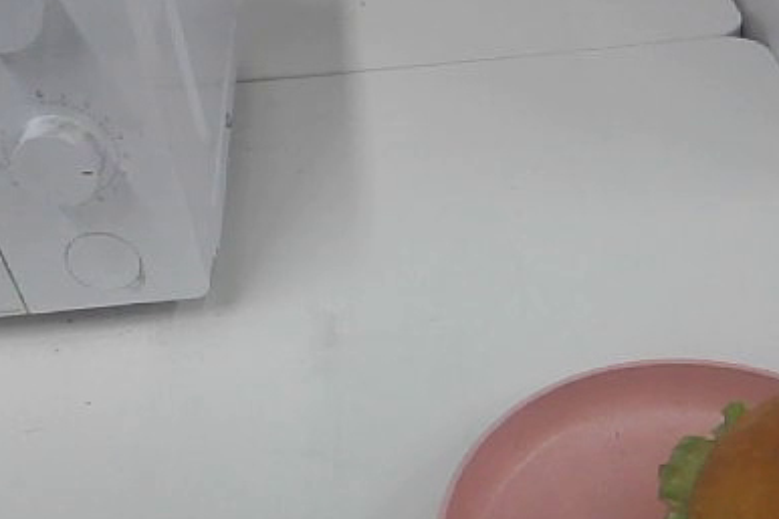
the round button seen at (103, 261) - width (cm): 3.5
